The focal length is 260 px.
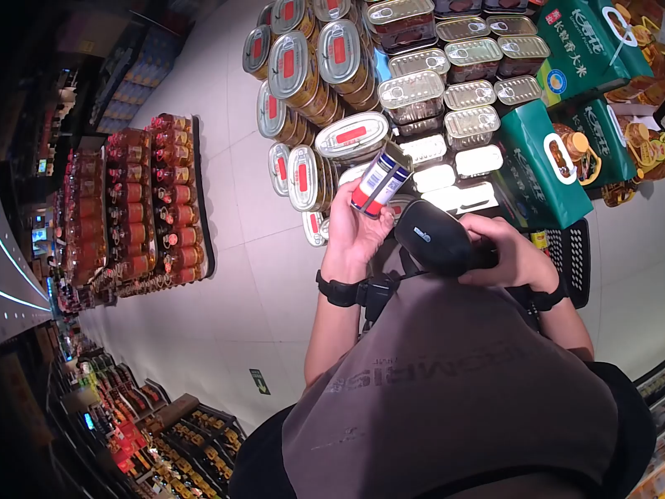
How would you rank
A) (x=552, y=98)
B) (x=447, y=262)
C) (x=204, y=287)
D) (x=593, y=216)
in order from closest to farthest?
1. (x=447, y=262)
2. (x=552, y=98)
3. (x=593, y=216)
4. (x=204, y=287)

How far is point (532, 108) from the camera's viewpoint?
0.978ft

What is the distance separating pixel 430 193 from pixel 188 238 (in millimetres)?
1873

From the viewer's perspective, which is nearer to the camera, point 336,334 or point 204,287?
point 336,334

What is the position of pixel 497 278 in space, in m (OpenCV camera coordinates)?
(0.182, 0.034, 0.240)

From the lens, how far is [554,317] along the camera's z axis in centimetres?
24.2

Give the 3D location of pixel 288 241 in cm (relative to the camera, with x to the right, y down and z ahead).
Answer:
(-30.8, -5.5, 175.0)

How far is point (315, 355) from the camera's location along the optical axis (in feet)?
1.215

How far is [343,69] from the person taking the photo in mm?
322

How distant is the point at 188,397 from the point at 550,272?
358.6cm

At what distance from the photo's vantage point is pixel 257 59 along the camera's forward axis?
405 millimetres

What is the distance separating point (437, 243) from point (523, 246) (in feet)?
0.379

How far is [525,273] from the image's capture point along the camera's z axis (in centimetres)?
23.7

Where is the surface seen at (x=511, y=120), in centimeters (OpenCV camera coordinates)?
(31.2, -23.5, 33.1)

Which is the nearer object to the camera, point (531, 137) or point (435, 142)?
point (531, 137)

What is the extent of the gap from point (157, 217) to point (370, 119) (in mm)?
1955

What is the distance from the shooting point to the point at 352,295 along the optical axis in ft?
1.148

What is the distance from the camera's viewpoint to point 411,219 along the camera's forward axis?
0.927 feet

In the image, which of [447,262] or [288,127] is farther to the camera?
[288,127]

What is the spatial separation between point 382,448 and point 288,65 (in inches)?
19.13

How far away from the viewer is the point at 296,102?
1.132ft

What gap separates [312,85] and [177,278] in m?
1.926

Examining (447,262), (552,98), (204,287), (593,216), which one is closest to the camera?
(447,262)
